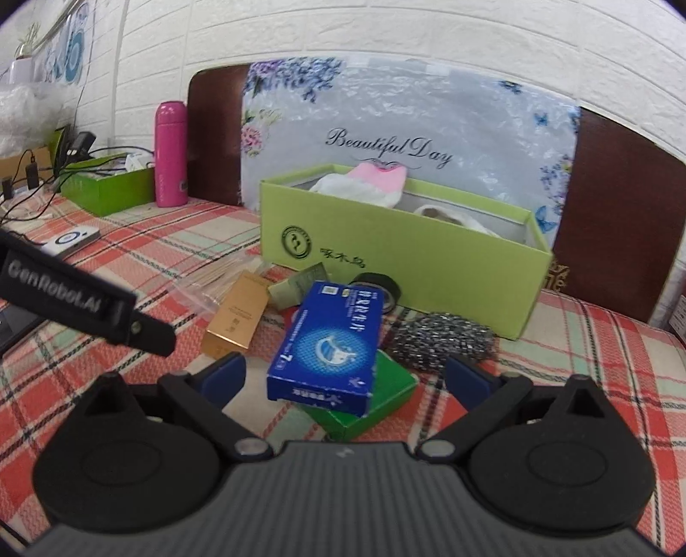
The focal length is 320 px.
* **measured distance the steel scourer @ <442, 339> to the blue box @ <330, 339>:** 8.0 cm
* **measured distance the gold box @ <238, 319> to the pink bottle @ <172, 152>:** 43.3 cm
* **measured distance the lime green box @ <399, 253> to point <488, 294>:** 8.6 cm
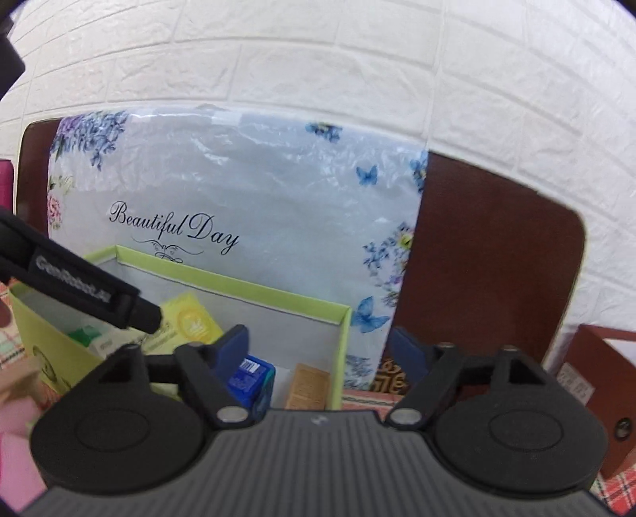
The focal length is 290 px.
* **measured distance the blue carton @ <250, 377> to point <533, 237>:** 28.8 cm
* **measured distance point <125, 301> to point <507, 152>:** 33.9 cm
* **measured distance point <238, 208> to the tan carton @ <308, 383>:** 16.7 cm
